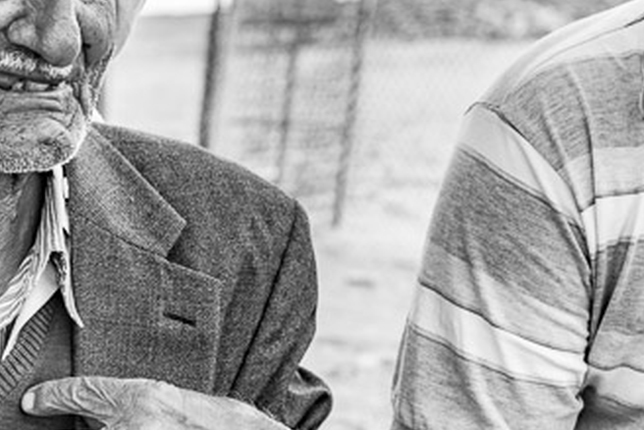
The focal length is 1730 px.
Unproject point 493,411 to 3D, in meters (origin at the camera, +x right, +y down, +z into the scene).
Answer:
(0.25, 0.28, 2.51)

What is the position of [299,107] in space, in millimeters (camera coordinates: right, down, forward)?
(-157, -755, 12163)

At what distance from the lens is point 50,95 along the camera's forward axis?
2.36 meters

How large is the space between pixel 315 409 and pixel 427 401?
7.8 inches

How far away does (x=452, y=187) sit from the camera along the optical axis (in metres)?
2.63

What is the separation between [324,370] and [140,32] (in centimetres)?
1341

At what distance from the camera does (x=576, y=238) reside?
8.27ft

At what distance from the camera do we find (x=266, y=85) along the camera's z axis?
427 inches

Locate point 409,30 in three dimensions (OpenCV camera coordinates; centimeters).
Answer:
(79, -166, 1564)

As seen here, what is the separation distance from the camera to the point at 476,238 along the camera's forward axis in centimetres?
257

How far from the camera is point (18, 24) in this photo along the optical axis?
236 cm

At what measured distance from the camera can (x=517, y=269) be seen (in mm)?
2532

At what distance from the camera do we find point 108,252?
8.10ft

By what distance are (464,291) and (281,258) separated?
0.91 ft

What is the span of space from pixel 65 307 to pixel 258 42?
9721 mm

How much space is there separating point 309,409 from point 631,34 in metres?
0.77

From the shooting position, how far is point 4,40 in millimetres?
2363

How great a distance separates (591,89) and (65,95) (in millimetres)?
789
